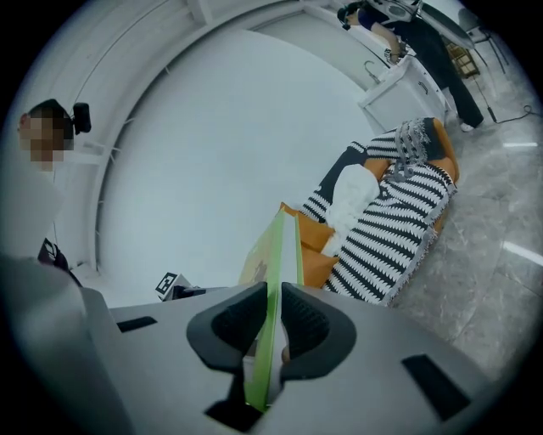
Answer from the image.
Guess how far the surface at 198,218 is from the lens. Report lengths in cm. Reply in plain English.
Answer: The surface at 198,218 sits about 98.9 cm away.
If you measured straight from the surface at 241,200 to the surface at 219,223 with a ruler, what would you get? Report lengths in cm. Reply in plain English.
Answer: About 26.6 cm apart.
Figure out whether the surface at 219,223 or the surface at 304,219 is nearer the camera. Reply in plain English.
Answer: The surface at 304,219, it seems.
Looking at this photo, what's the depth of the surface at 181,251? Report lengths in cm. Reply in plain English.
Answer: The surface at 181,251 sits about 103.2 cm away.
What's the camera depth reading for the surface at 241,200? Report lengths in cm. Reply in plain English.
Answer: 98.2 cm, roughly.
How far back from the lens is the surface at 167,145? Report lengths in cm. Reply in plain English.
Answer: Maybe 86.2 cm.
